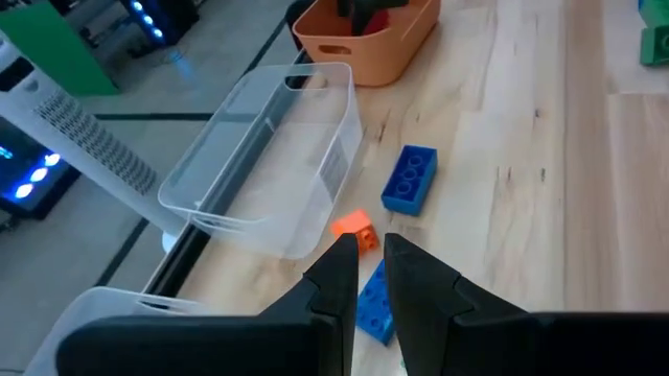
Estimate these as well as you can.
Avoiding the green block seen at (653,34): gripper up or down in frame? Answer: Down
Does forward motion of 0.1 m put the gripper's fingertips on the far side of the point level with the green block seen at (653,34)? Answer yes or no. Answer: No
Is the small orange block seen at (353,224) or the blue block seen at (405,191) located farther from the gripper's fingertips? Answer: The blue block
